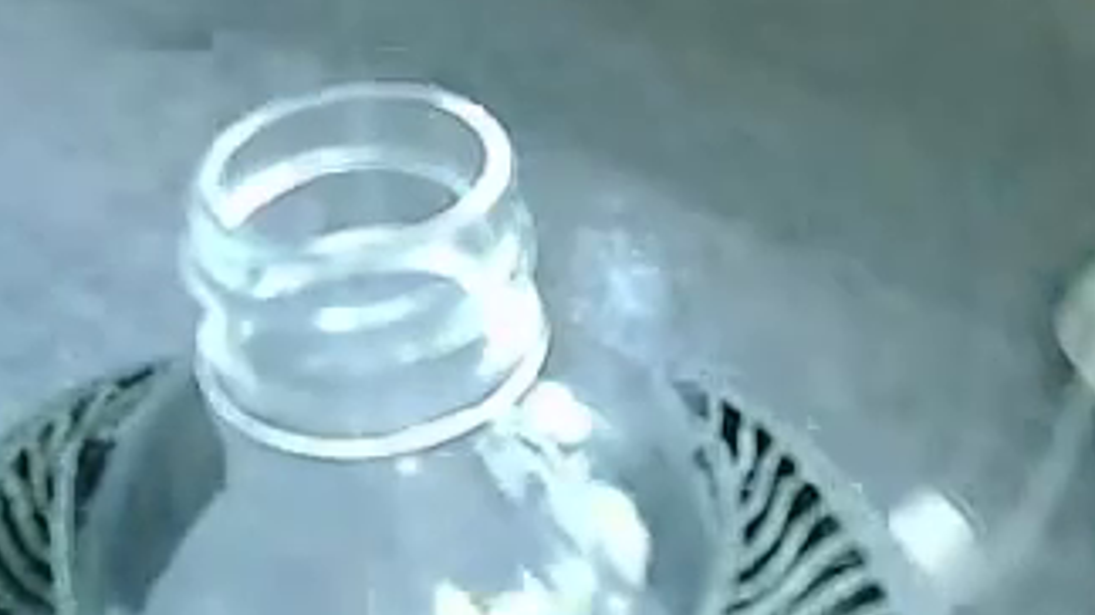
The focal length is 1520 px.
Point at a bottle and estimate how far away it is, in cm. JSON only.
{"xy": [397, 542], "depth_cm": 10.8}
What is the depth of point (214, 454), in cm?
11.2
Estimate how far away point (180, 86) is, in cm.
40.3
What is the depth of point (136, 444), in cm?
11.2
